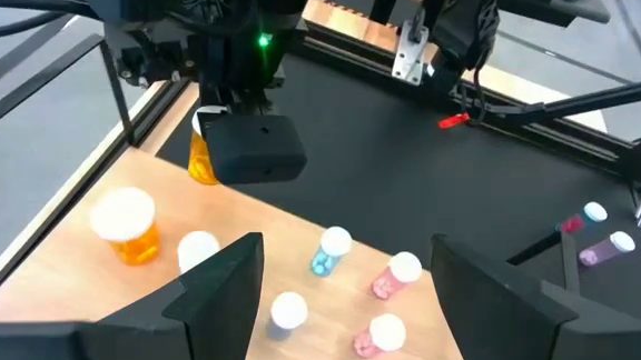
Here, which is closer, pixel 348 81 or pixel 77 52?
pixel 77 52

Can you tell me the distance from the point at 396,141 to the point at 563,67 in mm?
2643

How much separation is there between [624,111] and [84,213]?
108.40 inches

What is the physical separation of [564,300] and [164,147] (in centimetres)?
45.6

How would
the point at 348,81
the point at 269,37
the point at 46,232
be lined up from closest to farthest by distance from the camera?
the point at 269,37 < the point at 46,232 < the point at 348,81

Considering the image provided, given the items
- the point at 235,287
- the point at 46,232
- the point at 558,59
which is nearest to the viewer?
the point at 235,287

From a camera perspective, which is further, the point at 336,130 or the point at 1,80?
the point at 1,80

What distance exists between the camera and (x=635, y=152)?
60.2 centimetres

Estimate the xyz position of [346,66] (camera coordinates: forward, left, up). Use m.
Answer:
(0.609, -0.044, 0.192)

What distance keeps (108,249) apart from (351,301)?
231 millimetres

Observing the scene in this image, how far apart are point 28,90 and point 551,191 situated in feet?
2.150

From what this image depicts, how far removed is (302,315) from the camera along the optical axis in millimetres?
271

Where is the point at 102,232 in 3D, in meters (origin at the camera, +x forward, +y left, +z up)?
(0.266, 0.163, -0.040)

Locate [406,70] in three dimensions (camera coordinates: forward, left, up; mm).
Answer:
(620, -147, 187)

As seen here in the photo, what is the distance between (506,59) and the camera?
241.2 centimetres

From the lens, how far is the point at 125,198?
11.20 inches

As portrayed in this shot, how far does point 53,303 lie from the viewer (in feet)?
0.947

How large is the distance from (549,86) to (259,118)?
8.750ft

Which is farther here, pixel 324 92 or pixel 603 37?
pixel 603 37

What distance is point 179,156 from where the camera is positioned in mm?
444

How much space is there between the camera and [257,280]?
95 millimetres

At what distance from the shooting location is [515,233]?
50.1cm

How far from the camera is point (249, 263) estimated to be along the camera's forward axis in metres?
0.087
